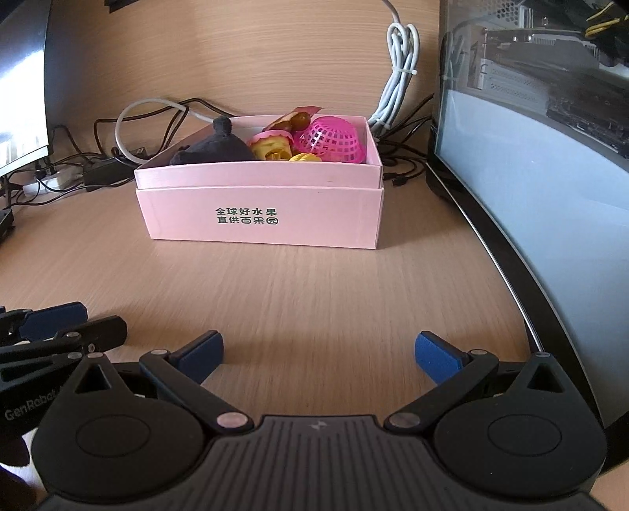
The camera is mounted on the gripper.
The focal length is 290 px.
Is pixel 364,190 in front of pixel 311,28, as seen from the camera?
yes
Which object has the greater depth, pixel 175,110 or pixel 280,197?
pixel 175,110
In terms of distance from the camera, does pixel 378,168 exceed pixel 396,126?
no
